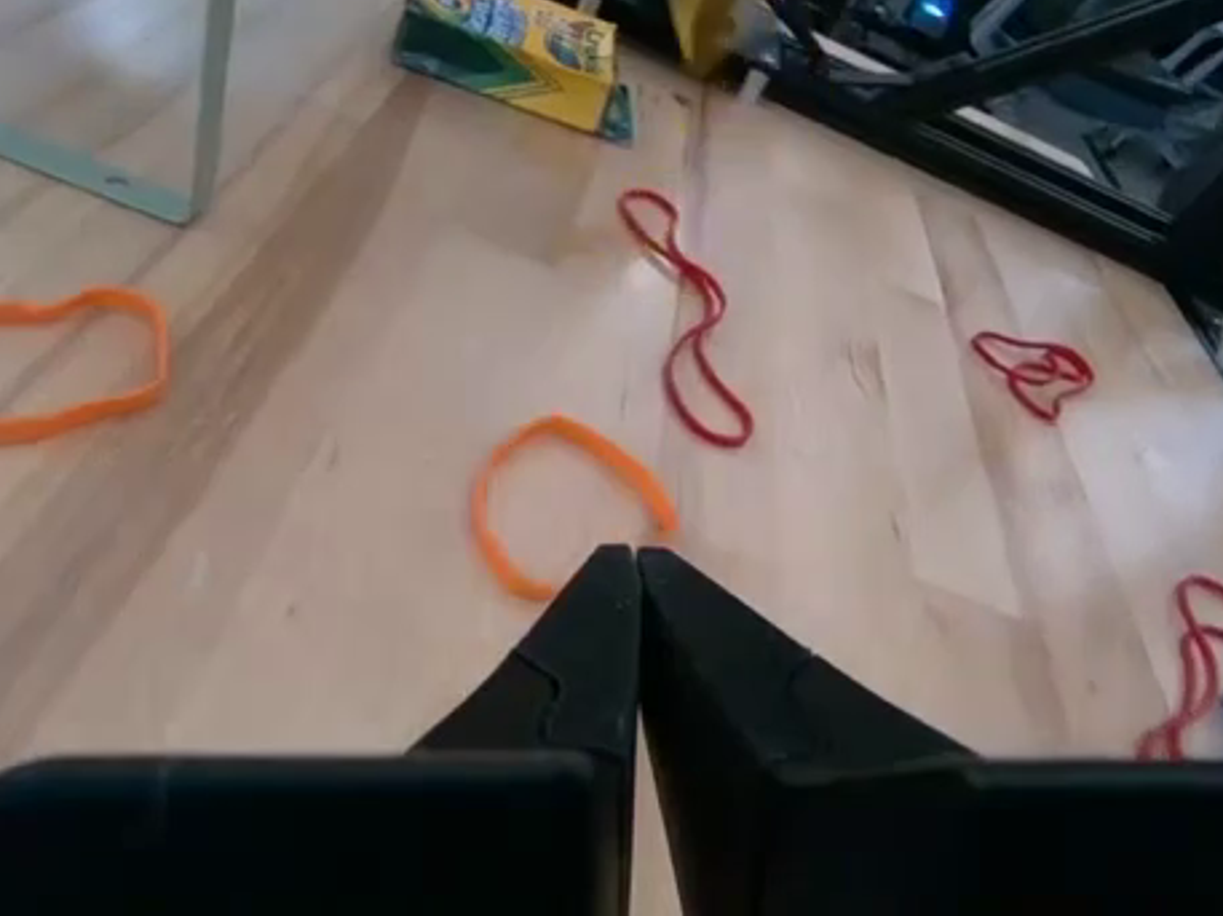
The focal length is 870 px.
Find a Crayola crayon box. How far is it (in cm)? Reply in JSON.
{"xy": [488, 36], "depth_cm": 38.6}
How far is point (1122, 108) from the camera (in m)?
2.625
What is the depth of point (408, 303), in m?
0.279
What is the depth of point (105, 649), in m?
0.173
